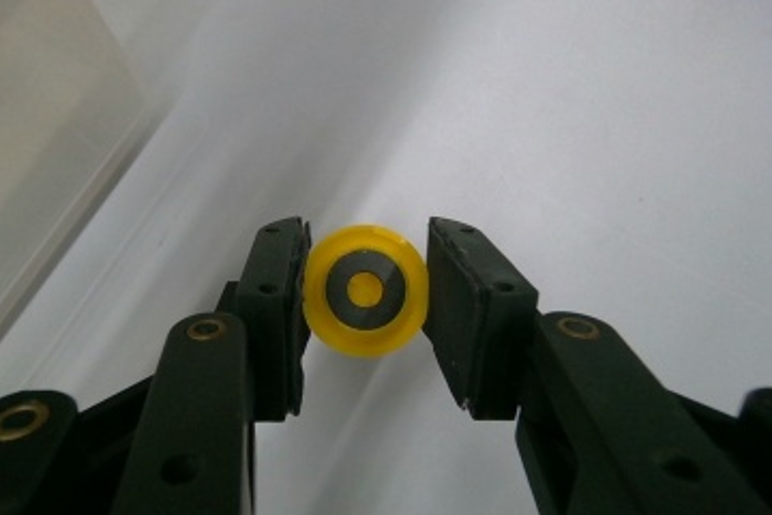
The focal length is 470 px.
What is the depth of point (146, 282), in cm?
13.4
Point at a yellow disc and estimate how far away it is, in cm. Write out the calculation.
Pixel: (361, 239)
Edge pixels: (365, 226), (365, 355)
Size in the image = 355 − 226 = 129 px
Real size ≈ 2.6 cm
Distance from the camera = focal length × real size ÷ size in the image = 470 × 2.6 ÷ 129 = 9.5 cm
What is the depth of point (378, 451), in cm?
12.6
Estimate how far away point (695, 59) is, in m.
0.151
